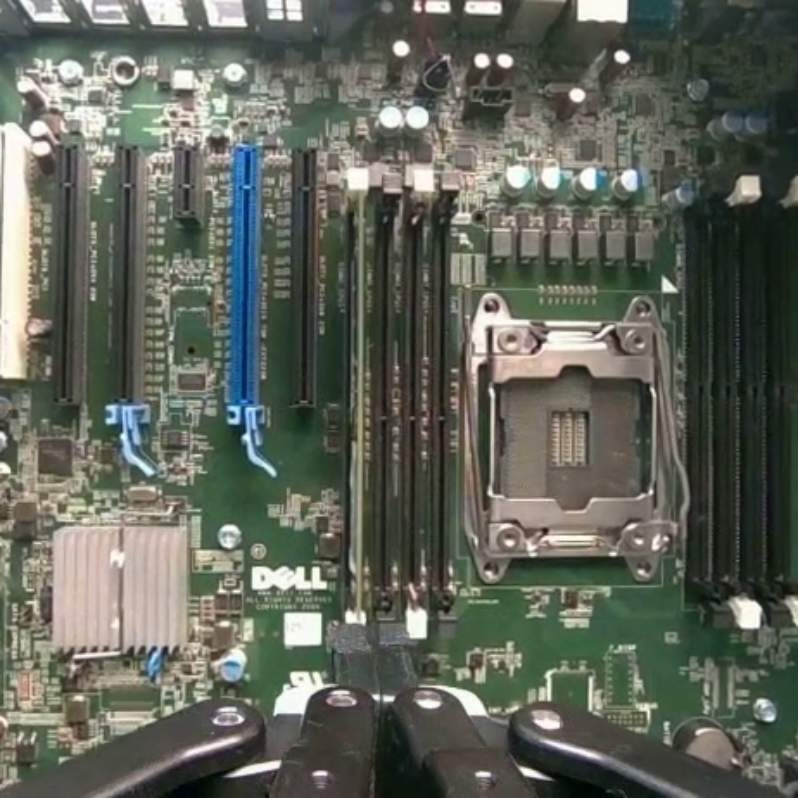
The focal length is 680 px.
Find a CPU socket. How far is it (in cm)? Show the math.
Location: (567, 451)
Edges: (570, 322), (570, 557)
Size in pixels = 557 - 322 = 235 px
Physical size ≈ 8.5 cm
Distance from the camera = focal length × physical size / size in pixels = 680 × 8.5 / 235 = 24.6 cm
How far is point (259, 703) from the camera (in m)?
0.243
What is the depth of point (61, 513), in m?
0.242
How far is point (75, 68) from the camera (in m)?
0.244
